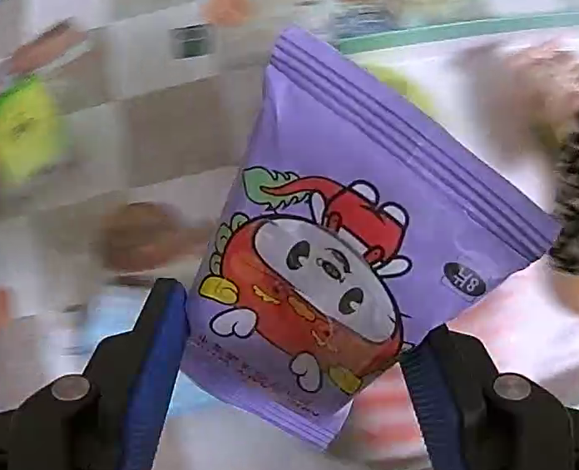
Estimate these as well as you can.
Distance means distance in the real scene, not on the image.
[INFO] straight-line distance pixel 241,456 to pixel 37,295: 15cm
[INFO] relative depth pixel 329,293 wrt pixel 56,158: -17cm
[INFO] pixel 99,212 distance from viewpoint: 29cm
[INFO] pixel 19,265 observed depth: 28cm
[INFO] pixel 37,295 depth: 27cm
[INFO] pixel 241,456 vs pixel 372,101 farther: pixel 241,456
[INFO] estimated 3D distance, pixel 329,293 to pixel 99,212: 22cm
